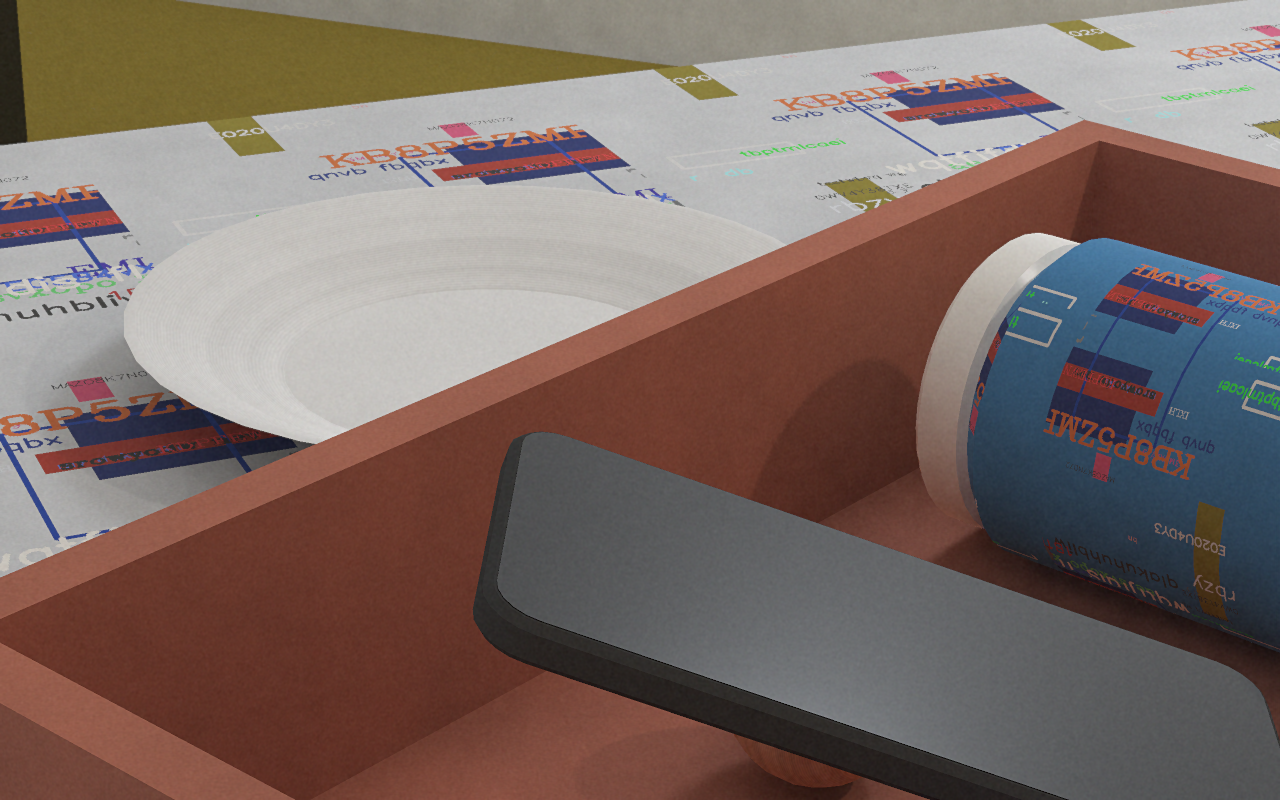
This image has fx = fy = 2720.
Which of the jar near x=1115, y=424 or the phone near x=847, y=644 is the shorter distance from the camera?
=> the phone
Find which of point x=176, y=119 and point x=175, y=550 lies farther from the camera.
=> point x=176, y=119
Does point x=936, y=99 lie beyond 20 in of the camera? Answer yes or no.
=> yes
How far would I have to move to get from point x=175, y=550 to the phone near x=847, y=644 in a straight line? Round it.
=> about 5 in
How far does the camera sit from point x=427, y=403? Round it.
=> about 23 in
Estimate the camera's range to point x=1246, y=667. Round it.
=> about 25 in
